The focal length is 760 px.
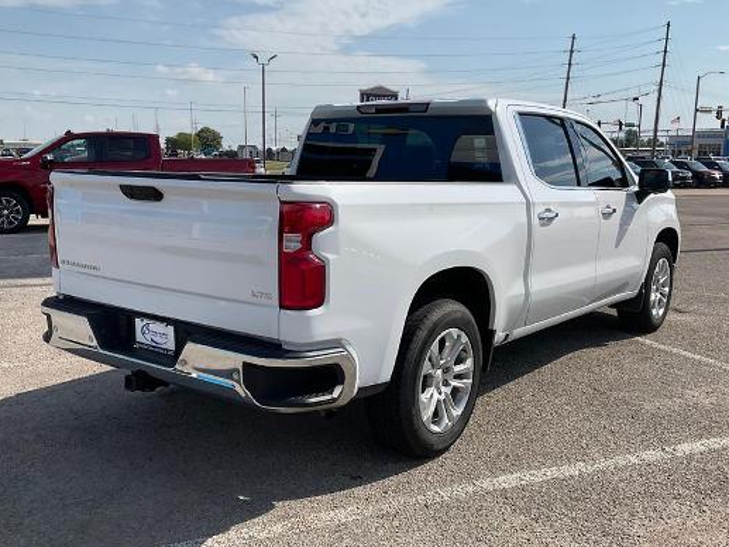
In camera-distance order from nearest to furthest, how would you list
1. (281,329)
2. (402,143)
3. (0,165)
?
1. (281,329)
2. (402,143)
3. (0,165)

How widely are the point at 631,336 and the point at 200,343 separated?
474 centimetres

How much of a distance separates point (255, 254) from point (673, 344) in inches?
183

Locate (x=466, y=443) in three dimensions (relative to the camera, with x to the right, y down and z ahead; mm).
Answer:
(580, 972, 4354)

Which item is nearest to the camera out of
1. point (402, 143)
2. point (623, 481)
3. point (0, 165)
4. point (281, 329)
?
point (281, 329)

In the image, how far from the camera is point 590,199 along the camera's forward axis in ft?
17.8

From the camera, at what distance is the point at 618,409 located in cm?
495

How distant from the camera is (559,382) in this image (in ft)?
18.0

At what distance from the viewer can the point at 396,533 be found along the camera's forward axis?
3.31 m

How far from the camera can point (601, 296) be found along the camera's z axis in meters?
5.90

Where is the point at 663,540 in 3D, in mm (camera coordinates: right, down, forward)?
(1292, 1155, 3289)

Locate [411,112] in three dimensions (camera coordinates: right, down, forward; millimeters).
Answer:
(312, -1083, 5162)

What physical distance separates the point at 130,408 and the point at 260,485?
1455mm

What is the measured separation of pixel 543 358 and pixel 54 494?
3.86 metres

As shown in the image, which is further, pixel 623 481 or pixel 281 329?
pixel 623 481

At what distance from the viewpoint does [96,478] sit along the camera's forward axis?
381cm

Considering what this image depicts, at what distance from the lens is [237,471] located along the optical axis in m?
3.93

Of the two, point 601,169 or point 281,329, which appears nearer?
point 281,329

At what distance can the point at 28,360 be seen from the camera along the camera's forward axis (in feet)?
19.1

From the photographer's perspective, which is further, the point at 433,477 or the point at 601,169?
the point at 601,169

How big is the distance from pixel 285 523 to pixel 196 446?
1.05 meters

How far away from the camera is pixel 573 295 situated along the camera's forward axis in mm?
5353

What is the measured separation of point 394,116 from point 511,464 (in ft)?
8.13
